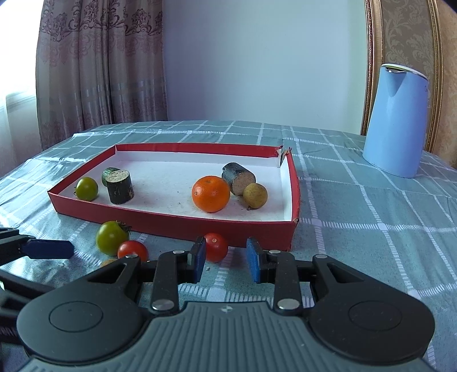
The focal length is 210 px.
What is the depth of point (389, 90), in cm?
30.2
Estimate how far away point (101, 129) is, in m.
0.680
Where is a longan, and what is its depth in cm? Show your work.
Pixel: (255, 195)
Edges: (248, 185), (262, 205)
Apparent size = sqrt((262 - 248)^2 + (205 - 185)^2) = 24 px
Physical size: about 2.9 cm
Distance from the camera = focal length * physical size / apparent size = 210 * 2.9 / 24 = 25.4 cm
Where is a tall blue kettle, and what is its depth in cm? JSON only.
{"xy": [396, 120], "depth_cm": 31.2}
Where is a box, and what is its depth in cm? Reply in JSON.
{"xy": [171, 226], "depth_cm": 19.2}
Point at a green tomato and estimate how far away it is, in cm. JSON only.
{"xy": [87, 188], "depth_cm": 24.6}
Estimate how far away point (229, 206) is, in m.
0.254
